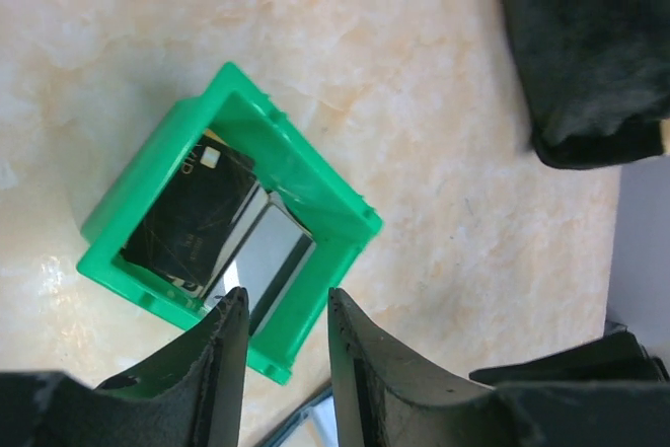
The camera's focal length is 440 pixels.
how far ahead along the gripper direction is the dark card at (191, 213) approx. 10.0 cm
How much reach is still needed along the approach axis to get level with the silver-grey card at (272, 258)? approx. 11.5 cm
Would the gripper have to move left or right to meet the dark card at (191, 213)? left
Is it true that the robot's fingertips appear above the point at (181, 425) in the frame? yes
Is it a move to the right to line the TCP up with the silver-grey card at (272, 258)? no
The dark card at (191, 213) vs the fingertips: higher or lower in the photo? higher
